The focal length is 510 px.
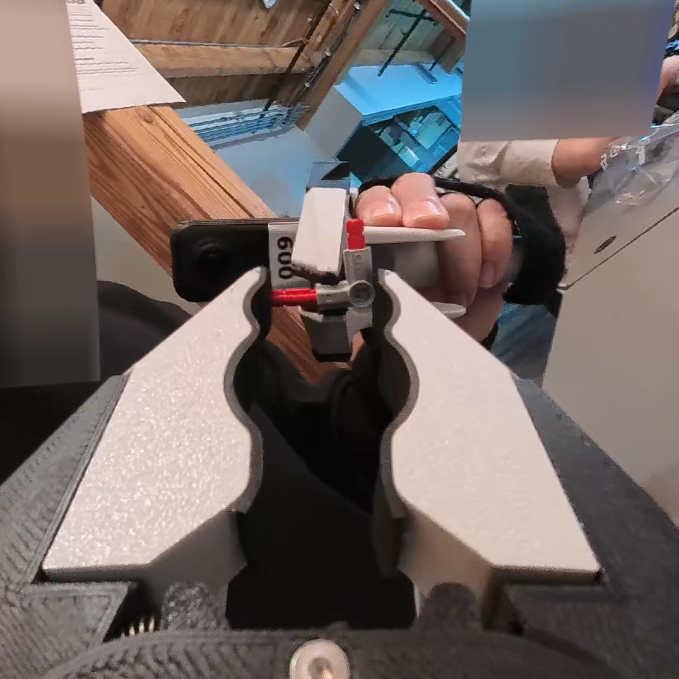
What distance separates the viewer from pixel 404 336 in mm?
105

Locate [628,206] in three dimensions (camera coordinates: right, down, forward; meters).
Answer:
(0.450, -0.213, 0.806)

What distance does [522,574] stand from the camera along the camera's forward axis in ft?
0.213

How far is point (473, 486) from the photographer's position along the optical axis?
0.245 feet

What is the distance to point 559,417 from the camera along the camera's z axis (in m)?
0.087

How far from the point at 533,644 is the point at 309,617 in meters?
0.216

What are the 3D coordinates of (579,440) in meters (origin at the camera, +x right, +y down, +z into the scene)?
(0.038, 0.016, 0.083)

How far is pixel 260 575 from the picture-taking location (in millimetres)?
245

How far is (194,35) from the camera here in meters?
3.986

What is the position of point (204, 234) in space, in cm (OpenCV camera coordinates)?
(-7.4, -5.8, 26.9)

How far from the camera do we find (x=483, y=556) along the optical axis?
66mm

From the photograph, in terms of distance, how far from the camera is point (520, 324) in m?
3.730

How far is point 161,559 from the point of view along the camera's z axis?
0.064 meters
